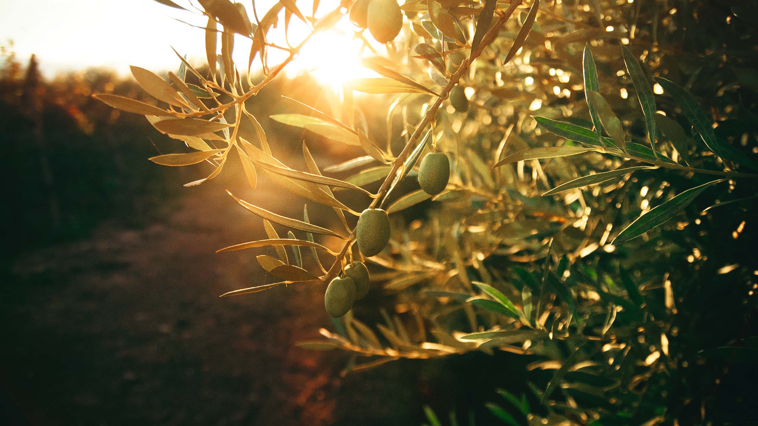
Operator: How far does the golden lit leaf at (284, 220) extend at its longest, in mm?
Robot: 56 millimetres
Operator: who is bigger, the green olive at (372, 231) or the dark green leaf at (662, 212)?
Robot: The dark green leaf
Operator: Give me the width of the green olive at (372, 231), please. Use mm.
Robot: 14 millimetres
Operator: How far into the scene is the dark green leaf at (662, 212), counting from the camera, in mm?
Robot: 235 millimetres
